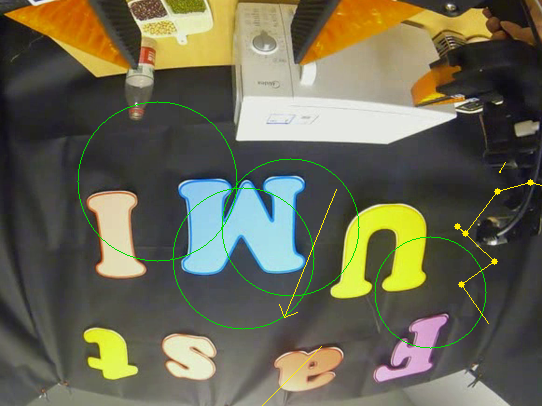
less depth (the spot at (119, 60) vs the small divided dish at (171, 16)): spot at (119, 60)
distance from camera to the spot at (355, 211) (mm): 846
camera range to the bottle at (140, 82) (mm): 533
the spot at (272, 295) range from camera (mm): 857
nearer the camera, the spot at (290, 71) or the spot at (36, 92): spot at (290, 71)
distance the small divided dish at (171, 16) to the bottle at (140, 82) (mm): 174
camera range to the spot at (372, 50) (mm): 455
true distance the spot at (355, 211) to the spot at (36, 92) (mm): 1064
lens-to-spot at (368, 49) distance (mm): 454
